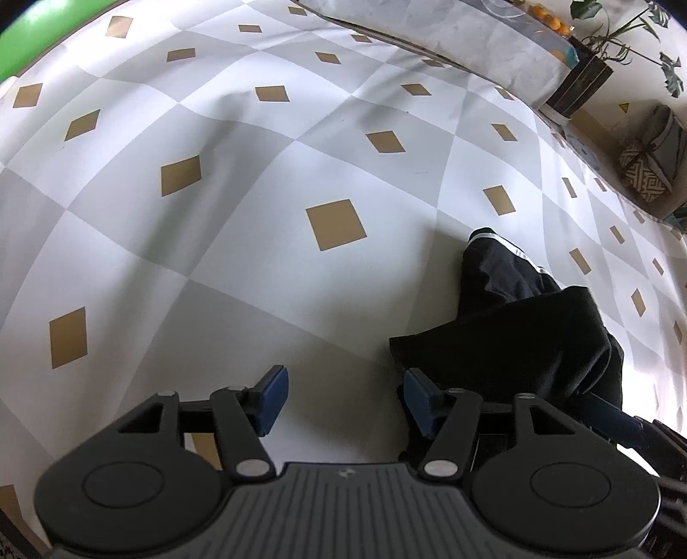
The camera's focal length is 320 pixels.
The estimated depth of the surface at (491, 91) from the camera is 52.4 cm.
In this photo, of the surface at (394, 53) and the surface at (336, 358), the one closer to the camera is the surface at (336, 358).
The 3D distance between the surface at (336, 358) and the surface at (394, 53) comes to 66.4 cm.
